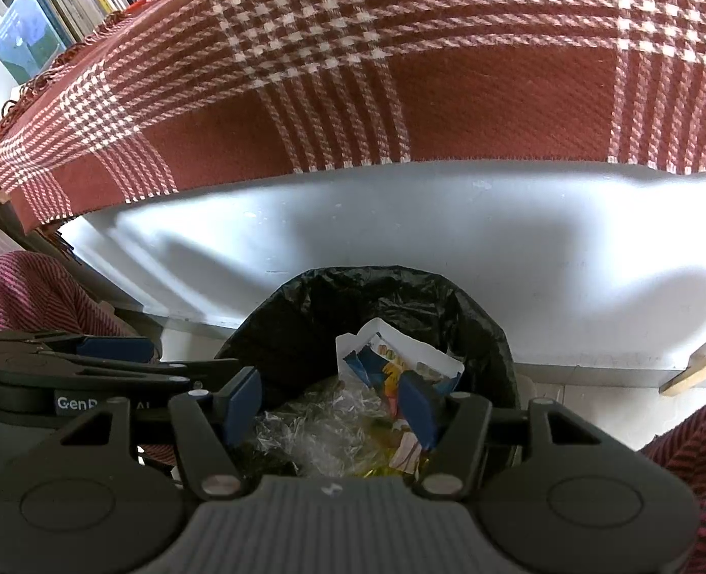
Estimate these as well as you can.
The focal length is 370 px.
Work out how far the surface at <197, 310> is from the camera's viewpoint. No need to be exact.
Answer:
78cm
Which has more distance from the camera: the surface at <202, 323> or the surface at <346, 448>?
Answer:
the surface at <202, 323>
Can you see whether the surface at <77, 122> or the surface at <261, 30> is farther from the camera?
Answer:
the surface at <77, 122>
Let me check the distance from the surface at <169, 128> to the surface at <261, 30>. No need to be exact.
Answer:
12cm
